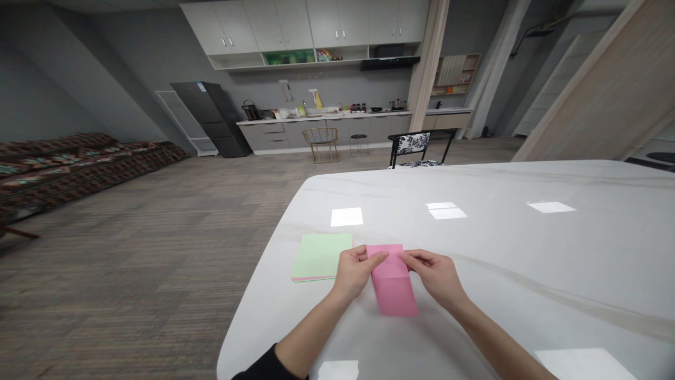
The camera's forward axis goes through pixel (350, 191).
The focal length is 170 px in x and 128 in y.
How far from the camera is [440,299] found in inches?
10.12

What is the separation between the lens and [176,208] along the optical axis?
2025 mm

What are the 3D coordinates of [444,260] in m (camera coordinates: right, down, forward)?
(0.161, 0.156, 0.285)

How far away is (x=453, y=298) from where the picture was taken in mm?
251

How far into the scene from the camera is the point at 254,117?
3.511 metres

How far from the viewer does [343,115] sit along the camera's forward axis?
3378 mm

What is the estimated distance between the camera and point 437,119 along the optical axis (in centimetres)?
354.9

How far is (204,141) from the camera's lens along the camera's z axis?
368.2 cm

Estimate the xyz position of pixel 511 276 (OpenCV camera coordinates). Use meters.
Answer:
(0.349, 0.244, 0.362)

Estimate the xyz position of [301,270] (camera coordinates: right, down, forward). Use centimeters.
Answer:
(-11.7, 25.0, 39.9)

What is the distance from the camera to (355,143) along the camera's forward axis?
10.881 feet

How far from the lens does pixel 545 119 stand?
76.75 inches
